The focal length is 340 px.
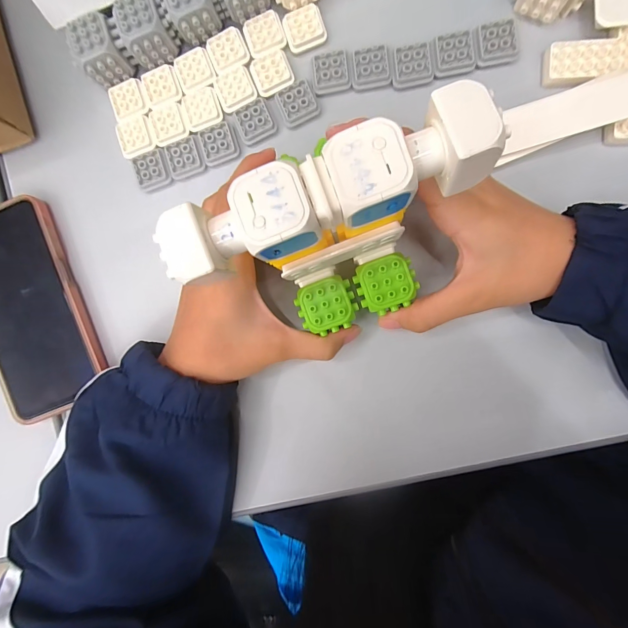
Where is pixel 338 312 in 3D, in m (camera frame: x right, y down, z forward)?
(0.015, -0.001, 0.206)

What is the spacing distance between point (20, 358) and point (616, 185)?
1.501 feet

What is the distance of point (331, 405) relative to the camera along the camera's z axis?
25.3 centimetres

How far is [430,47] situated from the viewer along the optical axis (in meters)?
0.23

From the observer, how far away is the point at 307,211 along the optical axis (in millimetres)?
130

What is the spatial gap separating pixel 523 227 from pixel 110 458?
275mm

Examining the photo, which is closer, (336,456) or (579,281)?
(579,281)

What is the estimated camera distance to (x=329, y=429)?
0.25 meters

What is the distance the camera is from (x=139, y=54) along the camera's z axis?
0.788ft

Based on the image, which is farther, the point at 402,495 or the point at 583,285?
the point at 402,495

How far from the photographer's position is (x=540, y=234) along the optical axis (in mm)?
183

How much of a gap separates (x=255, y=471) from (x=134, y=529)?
0.277 feet

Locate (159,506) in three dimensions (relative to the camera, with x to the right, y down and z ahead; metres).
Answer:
(-0.099, 0.123, 0.215)

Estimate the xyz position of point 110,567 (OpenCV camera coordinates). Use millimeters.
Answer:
(-124, 155, 206)

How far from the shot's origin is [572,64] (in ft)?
0.72

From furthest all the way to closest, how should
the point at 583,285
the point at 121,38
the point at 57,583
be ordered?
the point at 121,38, the point at 57,583, the point at 583,285

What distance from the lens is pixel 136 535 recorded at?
21.0 centimetres

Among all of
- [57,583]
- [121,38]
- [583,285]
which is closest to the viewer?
[583,285]

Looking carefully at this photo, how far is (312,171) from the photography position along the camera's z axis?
0.13 m

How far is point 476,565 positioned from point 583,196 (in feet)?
0.82

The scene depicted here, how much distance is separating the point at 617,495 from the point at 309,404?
0.22 meters

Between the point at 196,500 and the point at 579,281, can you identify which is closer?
the point at 579,281

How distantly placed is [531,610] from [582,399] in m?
0.13
